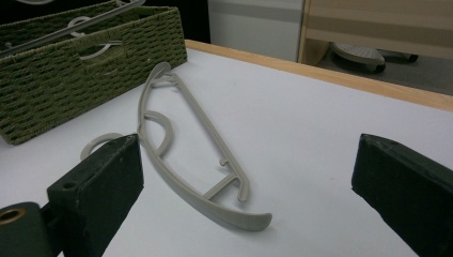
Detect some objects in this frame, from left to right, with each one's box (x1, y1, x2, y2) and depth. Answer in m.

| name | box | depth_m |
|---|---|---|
| green woven basket | [0, 1, 187, 145] | 0.358 |
| gray plastic hanger | [138, 62, 272, 231] | 0.226 |

